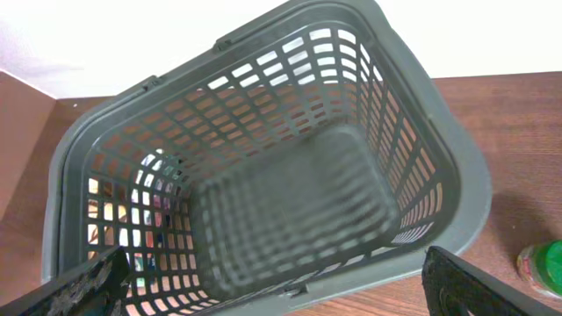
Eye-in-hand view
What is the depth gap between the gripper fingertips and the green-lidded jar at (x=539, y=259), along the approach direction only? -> 18.7 cm in the pointing direction.
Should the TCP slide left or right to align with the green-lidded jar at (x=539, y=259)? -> I'd say right.
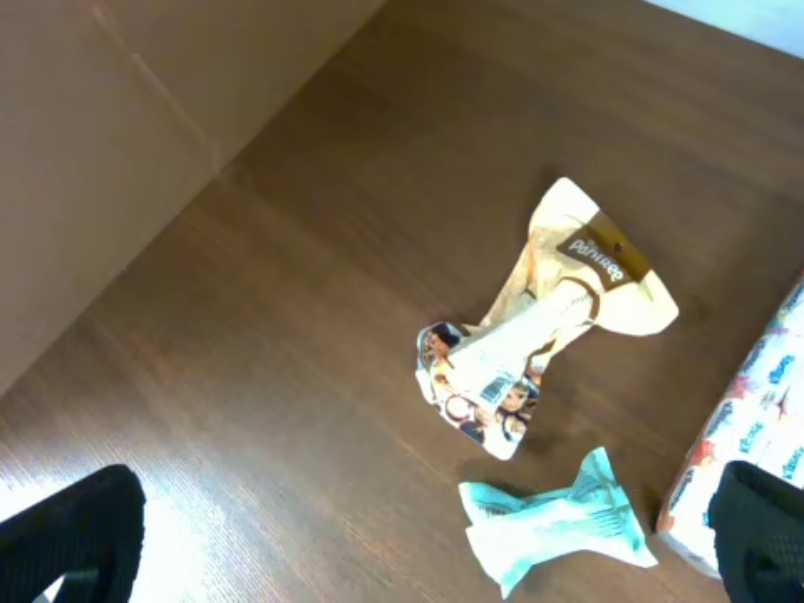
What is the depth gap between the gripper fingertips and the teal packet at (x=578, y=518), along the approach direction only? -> 19.2 cm in the pointing direction.
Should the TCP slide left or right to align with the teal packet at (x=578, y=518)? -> I'd say right.
